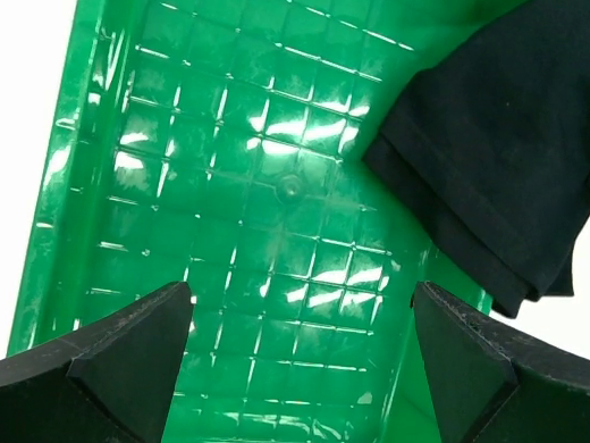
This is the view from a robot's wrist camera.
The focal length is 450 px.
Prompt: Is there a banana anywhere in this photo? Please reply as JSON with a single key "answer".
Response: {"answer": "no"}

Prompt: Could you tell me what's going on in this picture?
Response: A gripper with two dark jaws is held above a shiny green tray that has a grid pattern across its bottom. A piece of black fabric lies over the tray's edge at the upper right, partly hanging outside it.

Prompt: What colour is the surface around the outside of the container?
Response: The surface around it looks white.

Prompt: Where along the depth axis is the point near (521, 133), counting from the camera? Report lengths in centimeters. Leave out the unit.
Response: 25.1

